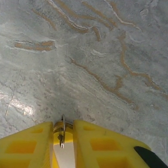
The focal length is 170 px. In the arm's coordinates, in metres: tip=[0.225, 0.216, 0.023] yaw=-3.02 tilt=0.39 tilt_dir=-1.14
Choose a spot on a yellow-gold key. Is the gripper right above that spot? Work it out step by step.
Yellow-gold key: pixel (59, 127)
Spot straight below the gripper: (65, 123)
Error right in the image ≈ -0.003 m
Error up in the image ≈ -0.003 m
Image right, in the arm's axes = (cos(yaw), sin(yaw)) = (cos(-3.02), sin(-3.02)) = (-0.993, -0.121)
Image up, in the arm's axes = (-sin(yaw), cos(yaw)) = (0.121, -0.993)
Move = error right × image right + error up × image up = -0.003 × (-0.993, -0.121) + (-0.003) × (0.121, -0.993) = (0.003, 0.003) m
Goal = tip + move = (0.225, 0.216) + (0.003, 0.003) = (0.228, 0.219) m
Length of the move = √(0.003² + 0.003²) = 0.004 m
Lined up (within 0.02 m)? 0.004 < 0.02, so yes
